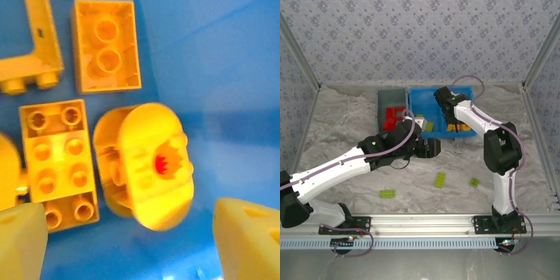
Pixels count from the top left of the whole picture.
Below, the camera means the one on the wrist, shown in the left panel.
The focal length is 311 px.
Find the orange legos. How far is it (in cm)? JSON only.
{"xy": [58, 161], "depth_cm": 15.2}
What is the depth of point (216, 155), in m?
0.15
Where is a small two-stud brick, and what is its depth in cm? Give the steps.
Pixel: (103, 44)
Edge pixels: (74, 46), (136, 43)
Size in pixels = √((136 - 74)² + (46 - 43)²) = 62 px
Physical size ≈ 3.3 cm
Depth = focal length × physical size / size in pixels = 311 × 3.3 / 62 = 16.6 cm
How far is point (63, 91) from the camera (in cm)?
17.7
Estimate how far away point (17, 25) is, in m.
0.17
